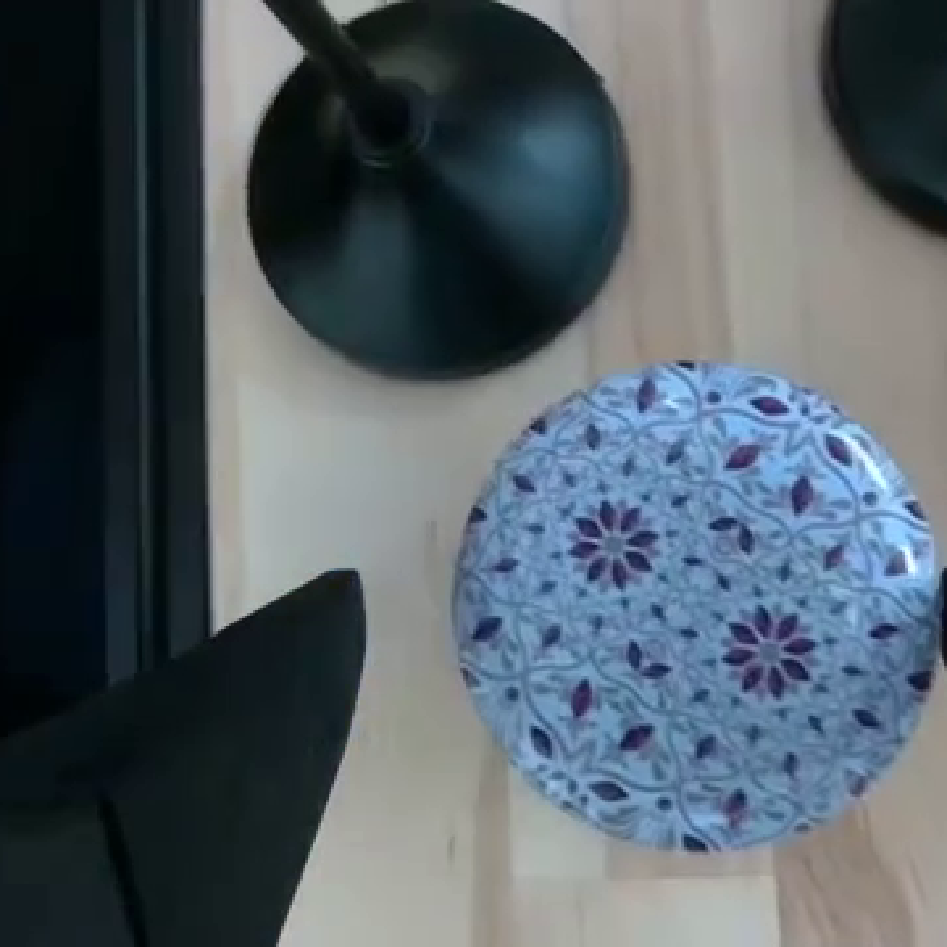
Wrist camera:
Operator: How much jaw opening does the lilac patterned round holder require? (Unit: inches) Format: JSON
Robot: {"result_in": 2.3}
